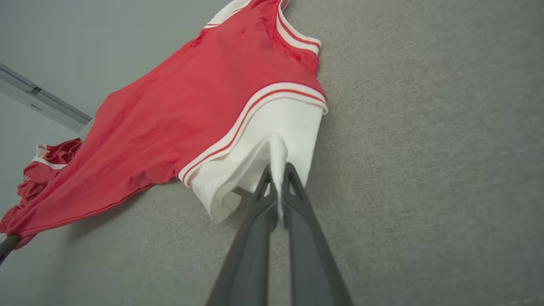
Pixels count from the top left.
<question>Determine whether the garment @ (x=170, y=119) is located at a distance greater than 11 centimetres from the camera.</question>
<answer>Yes.</answer>
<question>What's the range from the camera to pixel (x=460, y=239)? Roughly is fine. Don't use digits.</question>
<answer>Eleven centimetres.</answer>
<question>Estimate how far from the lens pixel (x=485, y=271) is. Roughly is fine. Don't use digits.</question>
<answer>Ten centimetres.</answer>
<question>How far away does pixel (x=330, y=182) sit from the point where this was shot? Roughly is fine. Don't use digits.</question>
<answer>Fourteen centimetres.</answer>
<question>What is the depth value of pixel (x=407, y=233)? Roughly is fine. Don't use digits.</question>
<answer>Twelve centimetres.</answer>
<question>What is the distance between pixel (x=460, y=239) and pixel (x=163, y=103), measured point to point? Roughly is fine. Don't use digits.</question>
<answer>Thirty-two centimetres.</answer>
